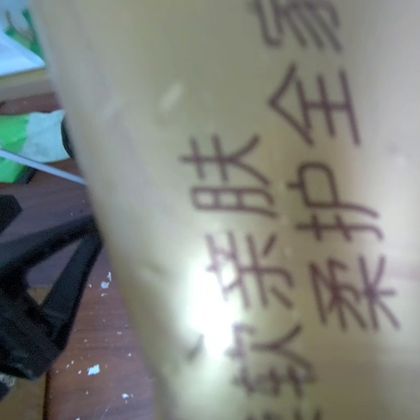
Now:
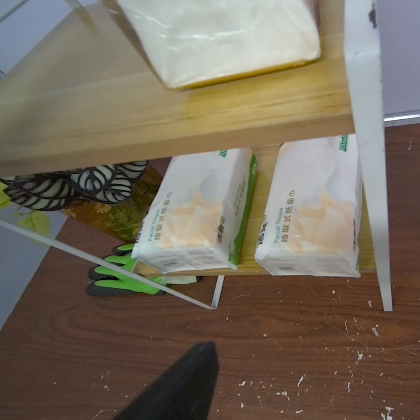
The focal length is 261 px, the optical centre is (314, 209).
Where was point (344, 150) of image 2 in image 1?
out of view
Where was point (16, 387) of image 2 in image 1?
out of view
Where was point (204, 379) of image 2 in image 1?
on the gripper
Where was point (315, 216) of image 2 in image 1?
out of view
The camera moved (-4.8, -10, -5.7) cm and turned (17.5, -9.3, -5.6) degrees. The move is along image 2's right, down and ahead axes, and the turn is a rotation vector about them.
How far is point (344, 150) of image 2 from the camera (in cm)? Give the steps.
Same point in image 1: out of view, so can't triangulate
Depth by eye ≈ 26.8 cm
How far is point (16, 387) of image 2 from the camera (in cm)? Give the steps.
Same point in image 1: out of view, so can't triangulate
Depth by eye ≈ 45.2 cm
